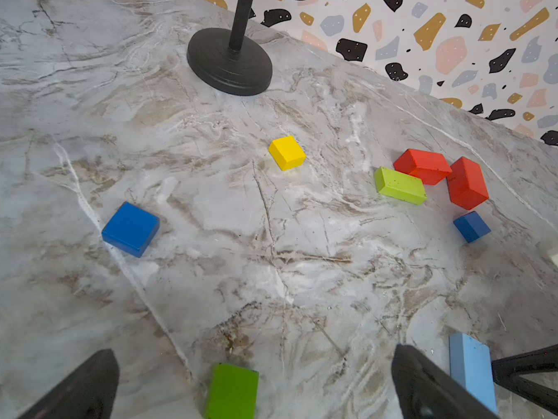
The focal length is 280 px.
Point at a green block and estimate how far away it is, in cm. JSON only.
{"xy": [235, 381], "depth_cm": 18.1}
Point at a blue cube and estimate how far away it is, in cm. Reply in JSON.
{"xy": [131, 229], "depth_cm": 20.9}
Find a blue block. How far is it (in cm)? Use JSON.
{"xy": [469, 353], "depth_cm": 24.5}
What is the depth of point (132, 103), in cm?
29.1
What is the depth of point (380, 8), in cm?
46.8
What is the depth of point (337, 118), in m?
0.396
